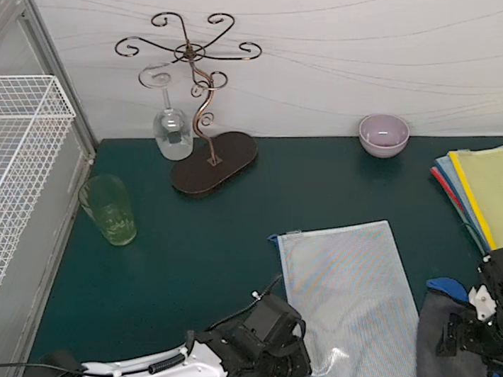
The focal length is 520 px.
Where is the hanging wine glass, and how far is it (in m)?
(171, 137), 0.981 m
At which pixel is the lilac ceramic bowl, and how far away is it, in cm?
(381, 137), 121.4 cm
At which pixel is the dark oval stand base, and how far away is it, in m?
(216, 163), 1.185 m
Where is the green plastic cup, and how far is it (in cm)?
(112, 216), 101.3 cm
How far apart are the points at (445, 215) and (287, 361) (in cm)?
52.8
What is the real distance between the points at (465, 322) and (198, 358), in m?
0.431
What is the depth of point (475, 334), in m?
0.811
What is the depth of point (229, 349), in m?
0.672
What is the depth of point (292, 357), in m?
0.792
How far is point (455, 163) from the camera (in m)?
1.175
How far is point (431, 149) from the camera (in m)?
1.199
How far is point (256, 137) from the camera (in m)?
1.260
